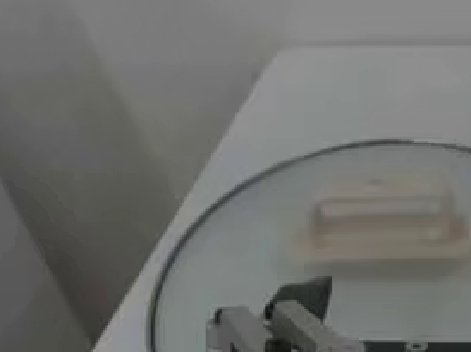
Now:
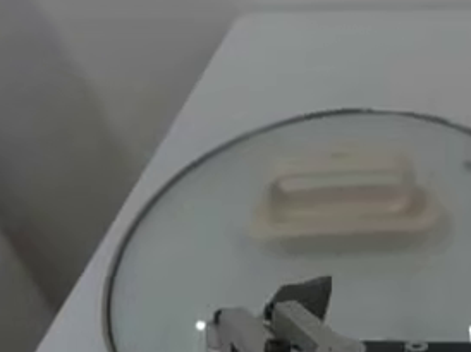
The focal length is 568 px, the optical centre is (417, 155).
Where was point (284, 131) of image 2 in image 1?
[323, 160]
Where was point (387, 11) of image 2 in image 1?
[423, 46]
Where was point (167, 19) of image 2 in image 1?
[211, 54]
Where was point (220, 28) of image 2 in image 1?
[261, 62]
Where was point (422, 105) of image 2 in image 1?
[458, 137]
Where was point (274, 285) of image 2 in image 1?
hidden
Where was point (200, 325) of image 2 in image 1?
hidden
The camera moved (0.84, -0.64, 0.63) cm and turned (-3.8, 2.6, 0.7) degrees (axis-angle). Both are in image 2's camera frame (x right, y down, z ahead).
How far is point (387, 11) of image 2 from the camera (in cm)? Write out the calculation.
Match in image 1: (423, 46)
Lens distortion: small
With the camera's turn undone = (423, 46) rotated by (3.8, -2.6, -0.7) degrees = (396, 6)
Disparity in x = 396 - 387 = 9 px, too small to triangulate
Depth by eye ~ 61.8 cm
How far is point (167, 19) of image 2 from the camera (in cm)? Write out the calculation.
Match in image 1: (211, 54)
Lens distortion: small
With the camera's turn undone = (211, 54) rotated by (3.8, -2.6, -0.7) degrees = (177, 15)
Disparity in x = 177 - 167 = 10 px
Pixels from centre = 177 - 417 = -240 px
Depth = (focal length * move right - pixels from centre * move ahead) / disparity = (568 * 0.84 - (-240) * 0.63) / 10 = (477.12 - (-151.2)) / 10 = 628.32 / 10 = 62.8 cm
